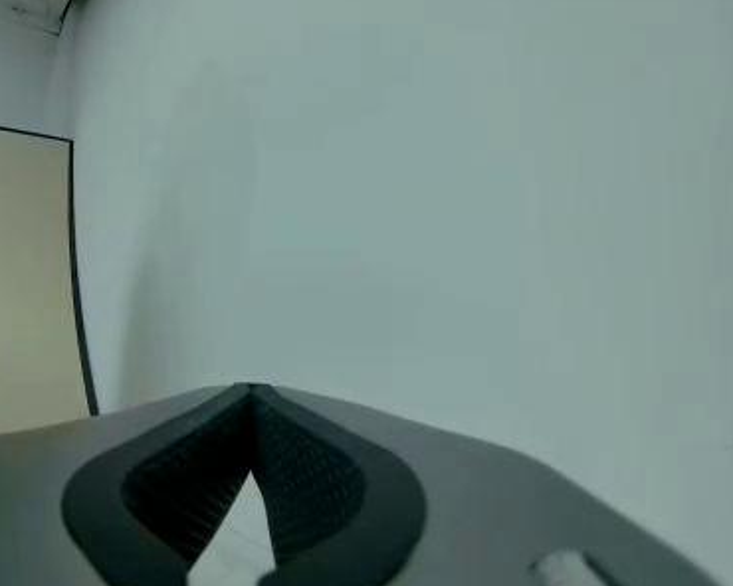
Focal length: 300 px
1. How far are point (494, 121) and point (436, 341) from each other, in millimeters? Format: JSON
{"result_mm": 195}
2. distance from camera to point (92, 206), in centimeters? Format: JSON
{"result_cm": 54.5}
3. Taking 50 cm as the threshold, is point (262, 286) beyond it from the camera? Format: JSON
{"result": false}
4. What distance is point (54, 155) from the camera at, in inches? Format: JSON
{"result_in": 21.2}
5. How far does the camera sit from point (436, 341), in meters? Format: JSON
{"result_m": 0.283}
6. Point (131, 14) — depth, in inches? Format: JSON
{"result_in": 17.3}
